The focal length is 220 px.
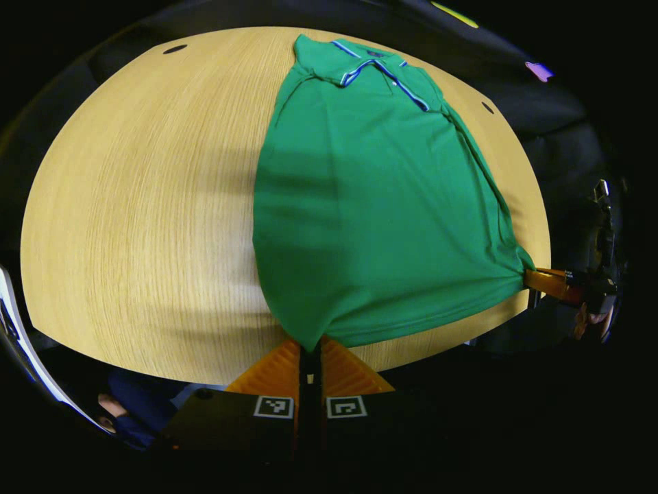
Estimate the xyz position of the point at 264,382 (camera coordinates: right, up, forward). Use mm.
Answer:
(-31, -78, 88)

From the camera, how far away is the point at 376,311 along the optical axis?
0.675 ft

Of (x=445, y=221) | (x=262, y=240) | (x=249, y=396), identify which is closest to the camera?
(x=249, y=396)

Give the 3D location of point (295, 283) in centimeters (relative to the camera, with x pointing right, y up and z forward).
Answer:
(-3.0, -3.8, 19.3)

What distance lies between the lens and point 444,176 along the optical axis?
275mm

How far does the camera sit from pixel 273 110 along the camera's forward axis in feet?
0.70

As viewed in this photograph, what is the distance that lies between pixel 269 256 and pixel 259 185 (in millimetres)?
80

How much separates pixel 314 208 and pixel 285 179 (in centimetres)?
4.6

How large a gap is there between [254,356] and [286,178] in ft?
0.67

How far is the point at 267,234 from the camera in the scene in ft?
0.64

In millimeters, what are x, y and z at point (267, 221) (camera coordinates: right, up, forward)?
(-57, 27, 196)

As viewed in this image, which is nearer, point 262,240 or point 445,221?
point 262,240

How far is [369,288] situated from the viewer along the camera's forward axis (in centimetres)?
20.9

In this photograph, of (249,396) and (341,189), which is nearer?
(249,396)

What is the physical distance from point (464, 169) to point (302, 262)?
12.54 inches

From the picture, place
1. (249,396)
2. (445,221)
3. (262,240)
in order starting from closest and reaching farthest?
(249,396), (262,240), (445,221)

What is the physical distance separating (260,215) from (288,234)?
0.109 feet

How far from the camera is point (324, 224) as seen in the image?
20.8cm

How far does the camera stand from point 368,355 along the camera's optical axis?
0.743ft

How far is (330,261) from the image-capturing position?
203 millimetres

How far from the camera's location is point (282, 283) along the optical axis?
191mm

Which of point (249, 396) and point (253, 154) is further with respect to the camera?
point (253, 154)

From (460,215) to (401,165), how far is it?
121 mm
